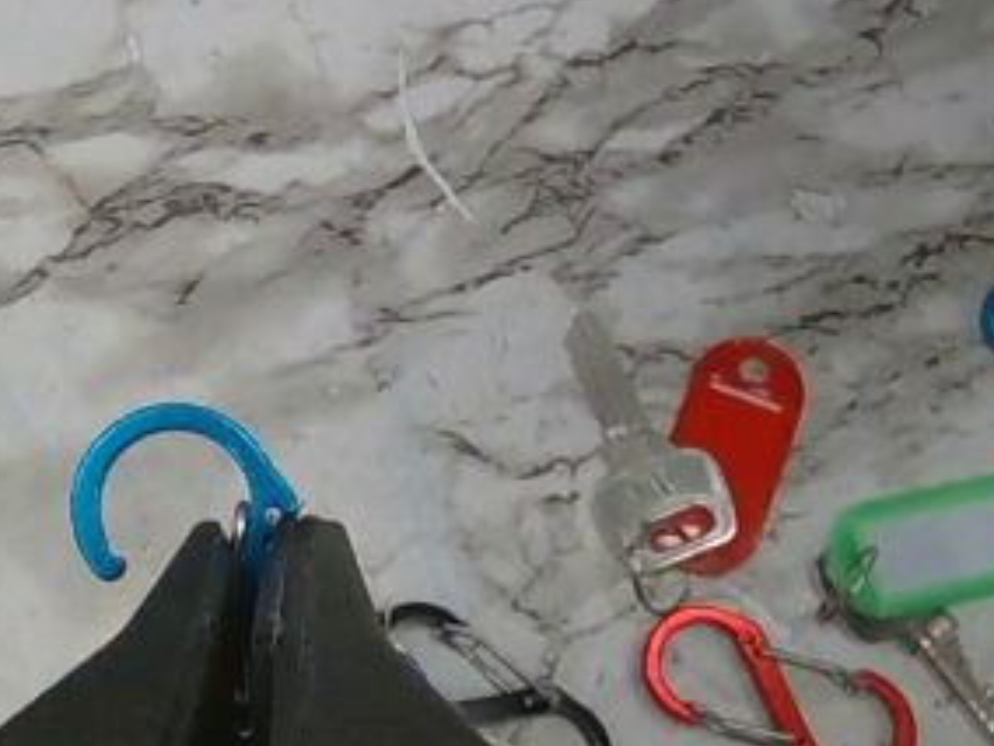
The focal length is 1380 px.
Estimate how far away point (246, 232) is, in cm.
28.2
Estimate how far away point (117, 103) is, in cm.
29.1
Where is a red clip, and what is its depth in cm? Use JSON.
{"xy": [782, 695], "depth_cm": 25.0}
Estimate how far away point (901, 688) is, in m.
0.26
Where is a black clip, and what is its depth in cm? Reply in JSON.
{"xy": [519, 709], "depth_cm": 24.8}
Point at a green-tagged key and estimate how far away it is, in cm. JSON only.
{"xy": [946, 551], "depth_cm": 26.0}
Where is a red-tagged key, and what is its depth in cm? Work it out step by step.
Location: (722, 443)
Opposite edges: (673, 438), (784, 472)
Size in the image = sqrt((784 - 673)^2 + (472 - 438)^2) = 116 px
True size: about 2.2 cm
Depth = focal length * true size / size in the image = 1380 * 2.2 / 116 = 26.2 cm
